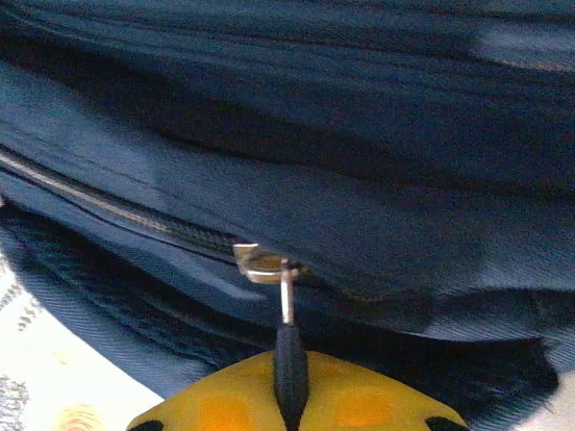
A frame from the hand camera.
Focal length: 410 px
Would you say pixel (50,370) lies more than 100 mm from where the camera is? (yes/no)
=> yes
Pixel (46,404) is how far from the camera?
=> about 204 mm
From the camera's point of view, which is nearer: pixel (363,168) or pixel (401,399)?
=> pixel (401,399)
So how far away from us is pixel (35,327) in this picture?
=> about 216 mm
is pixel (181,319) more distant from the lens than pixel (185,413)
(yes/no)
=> yes
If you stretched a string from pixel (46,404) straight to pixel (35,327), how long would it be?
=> about 40 mm
